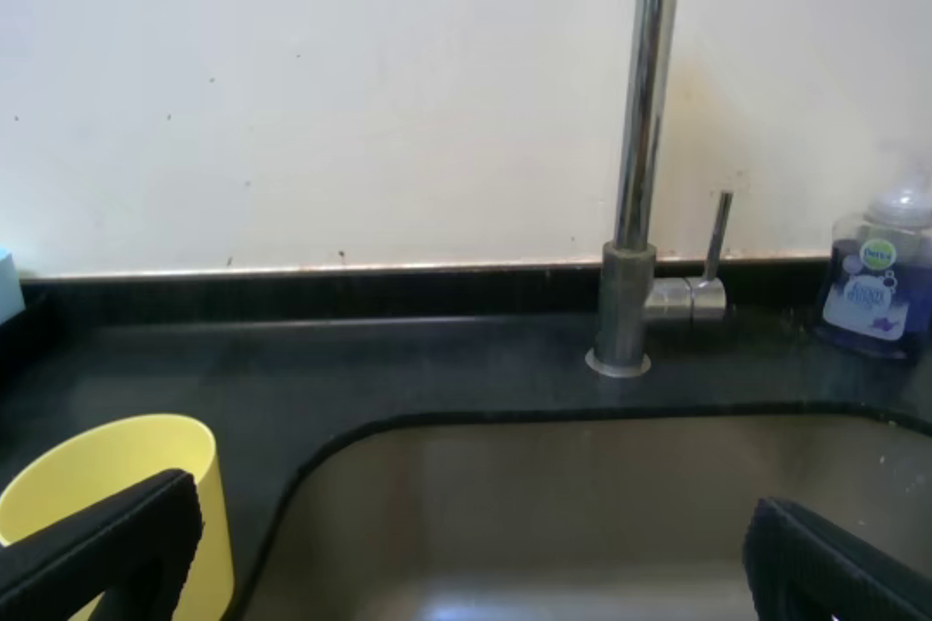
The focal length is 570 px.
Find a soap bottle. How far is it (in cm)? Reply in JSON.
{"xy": [894, 252], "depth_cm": 35.6}
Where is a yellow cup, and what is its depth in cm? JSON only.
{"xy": [142, 445], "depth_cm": 25.0}
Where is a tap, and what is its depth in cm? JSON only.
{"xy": [641, 299], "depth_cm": 35.5}
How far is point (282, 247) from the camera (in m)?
0.43
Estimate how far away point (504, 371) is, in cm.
37.8
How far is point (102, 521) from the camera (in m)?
0.07
